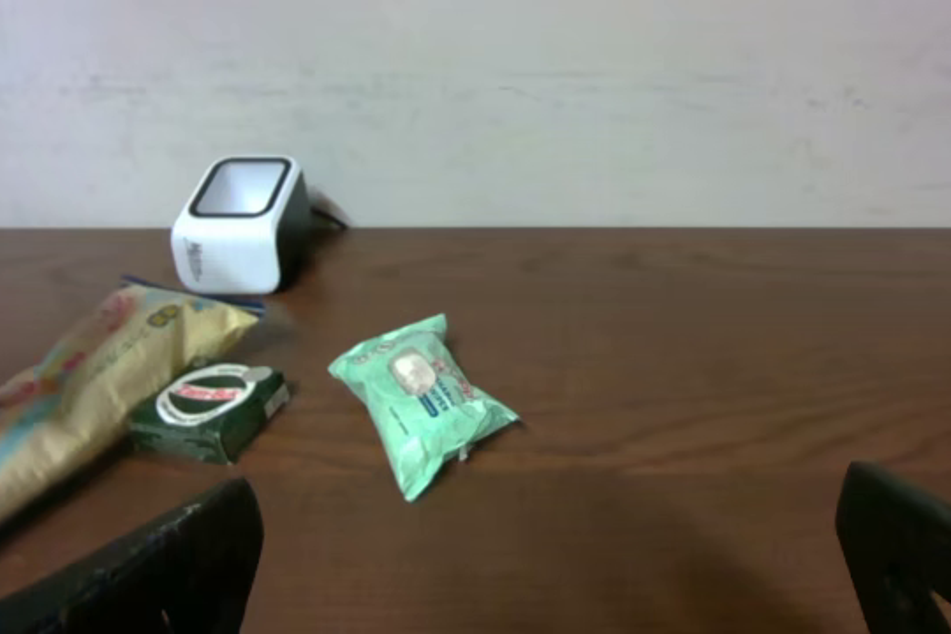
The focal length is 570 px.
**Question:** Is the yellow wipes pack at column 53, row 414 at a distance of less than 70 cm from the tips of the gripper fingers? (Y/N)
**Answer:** Y

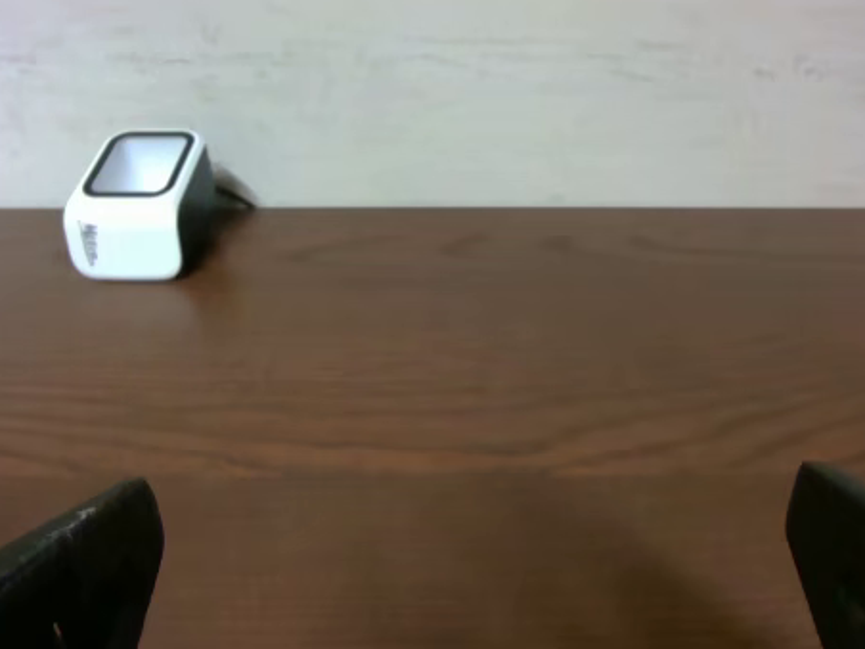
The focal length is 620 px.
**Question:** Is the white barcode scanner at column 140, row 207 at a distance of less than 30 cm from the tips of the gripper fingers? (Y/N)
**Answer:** N

